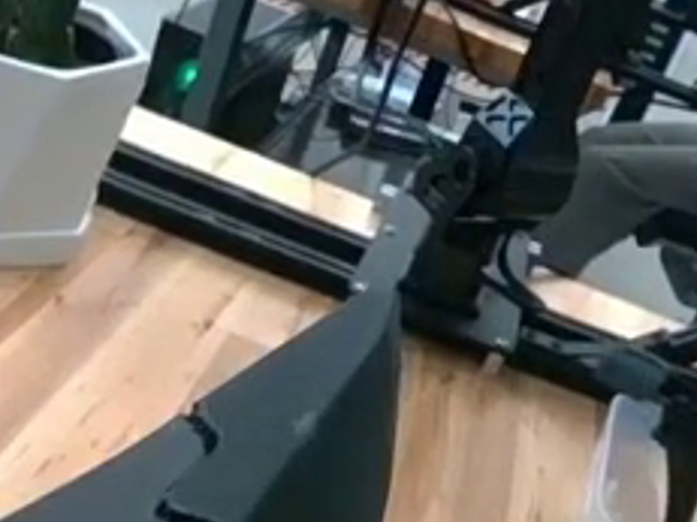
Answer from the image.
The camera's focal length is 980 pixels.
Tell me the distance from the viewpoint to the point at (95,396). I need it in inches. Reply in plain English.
About 22.6 inches from the camera.

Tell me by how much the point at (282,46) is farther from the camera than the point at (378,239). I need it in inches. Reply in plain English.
Just about 64.3 inches.

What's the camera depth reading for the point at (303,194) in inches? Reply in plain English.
The point at (303,194) sits about 33.2 inches away.

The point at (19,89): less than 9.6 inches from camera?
no

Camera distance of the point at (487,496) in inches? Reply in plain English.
It's 23.3 inches away.

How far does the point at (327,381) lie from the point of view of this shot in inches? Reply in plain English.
3.2 inches, roughly.

